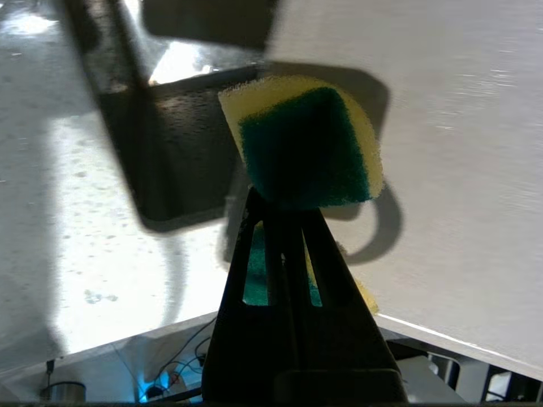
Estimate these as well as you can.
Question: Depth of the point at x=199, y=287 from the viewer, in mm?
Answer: Roughly 282 mm.

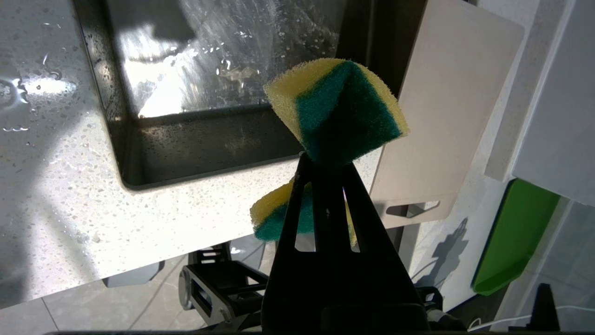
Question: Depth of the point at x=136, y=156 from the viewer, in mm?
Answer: Roughly 393 mm.

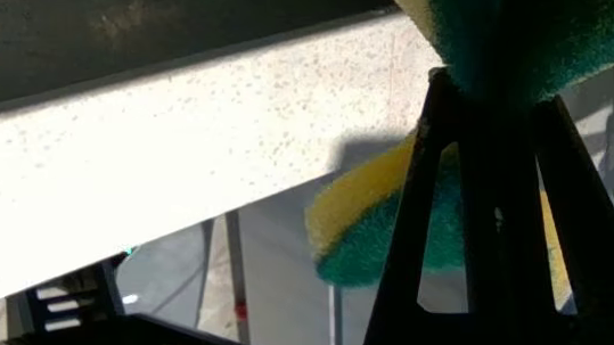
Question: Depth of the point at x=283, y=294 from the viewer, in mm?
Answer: Roughly 1388 mm.

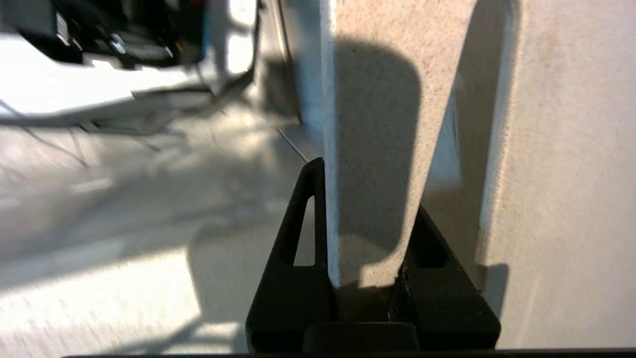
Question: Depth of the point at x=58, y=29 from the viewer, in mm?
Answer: Roughly 700 mm.

